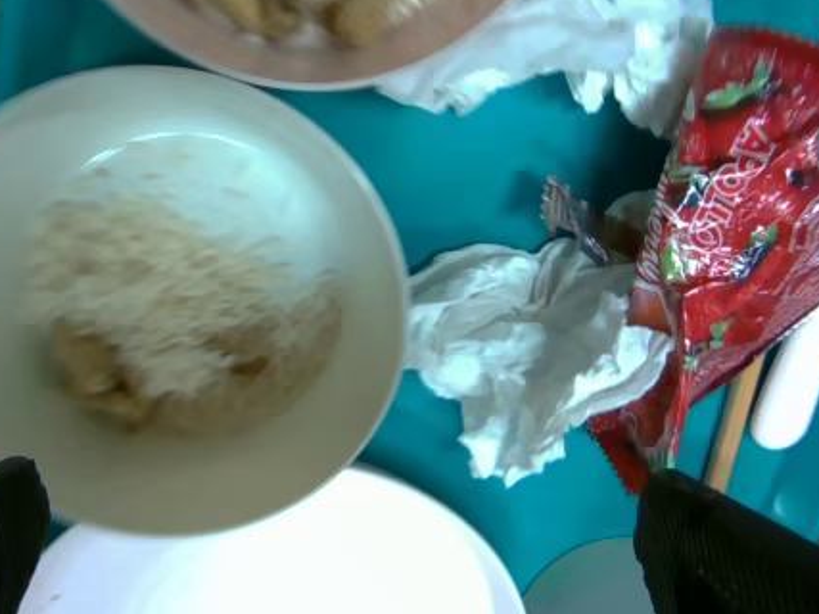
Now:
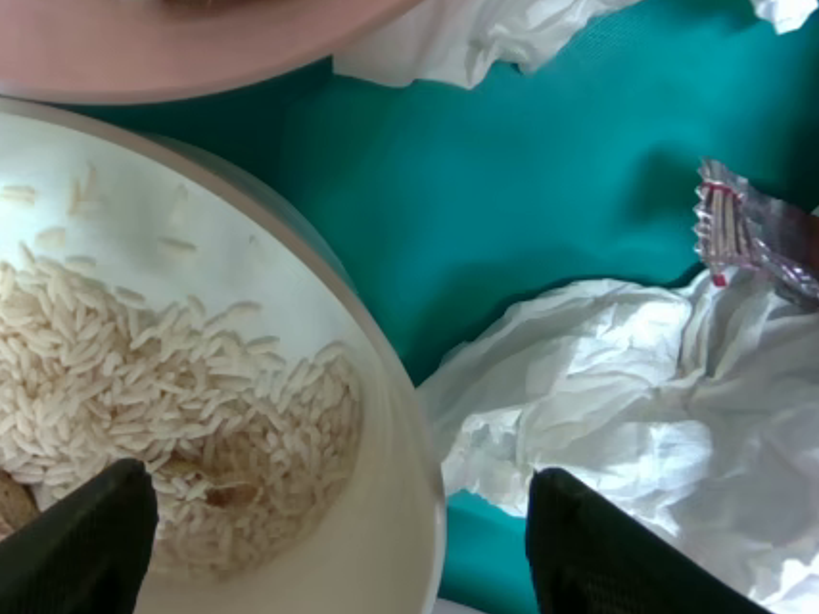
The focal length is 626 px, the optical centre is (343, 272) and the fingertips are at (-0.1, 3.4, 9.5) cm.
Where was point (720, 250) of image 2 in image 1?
[553, 218]
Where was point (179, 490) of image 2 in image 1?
[214, 359]
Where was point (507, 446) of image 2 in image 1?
[429, 340]
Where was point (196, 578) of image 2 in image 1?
[213, 431]
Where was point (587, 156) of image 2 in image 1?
[487, 169]
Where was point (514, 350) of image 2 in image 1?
[439, 280]
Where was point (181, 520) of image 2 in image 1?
[209, 385]
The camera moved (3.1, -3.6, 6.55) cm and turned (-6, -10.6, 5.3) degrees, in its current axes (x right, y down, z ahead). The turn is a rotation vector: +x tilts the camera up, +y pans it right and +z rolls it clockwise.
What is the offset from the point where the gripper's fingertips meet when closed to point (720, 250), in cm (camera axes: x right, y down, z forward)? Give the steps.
Match in image 1: (553, 218)
Lens distortion: small
Corrected for the turn = (553, 218) rotated by (6, 10.6, -5.3) degrees = (687, 116)
Shift in y = 116 - 250 = -134 px
Pixels from centre = 116 - 272 = -156 px
Depth = (focal length * move down - pixels from centre * move ahead) / shift = (626 * (-3.6) - (-156) * 6.55) / (-134) = (-2253.6 - (-1021.8)) / (-134) = -1231.8 / (-134) = 9.2 cm
Right of the camera = (x - centre x) * depth / focal length = (720 - 343) * 9.2 / 626 = 5.5 cm
Down from the camera = (y - centre y) * depth / focal length = (250 - 272) * 9.2 / 626 = -0.3 cm
Offset = (right, down, depth) - fingertips = (5.5, -0.3, 9.2) - (-0.1, 3.4, 9.5) = (5.6, -3.7, -0.3) cm
Between the fingers? no
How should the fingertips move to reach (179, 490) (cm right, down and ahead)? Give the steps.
Match in image 1: (214, 359)
Lens distortion: small
Corrected for the turn = (214, 359) rotated by (6, 10.6, -5.3) degrees = (337, 298)
Shift in y = 298 - 490 = -192 px
Pixels from centre = 298 - 272 = 26 px
Depth = (focal length * move down - pixels from centre * move ahead) / shift = (626 * (-3.6) - 26 * 6.55) / (-192) = (-2253.6 - 170.3) / (-192) = -2423.9 / (-192) = 12.6 cm
Right of the camera = (x - centre x) * depth / focal length = (179 - 343) * 12.6 / 626 = -3.3 cm
Down from the camera = (y - centre y) * depth / focal length = (490 - 272) * 12.6 / 626 = 4.4 cm
Offset = (right, down, depth) - fingertips = (-3.3, 4.4, 12.6) - (-0.1, 3.4, 9.5) = (-3.2, 1.0, 3.1) cm
Between the fingers? no
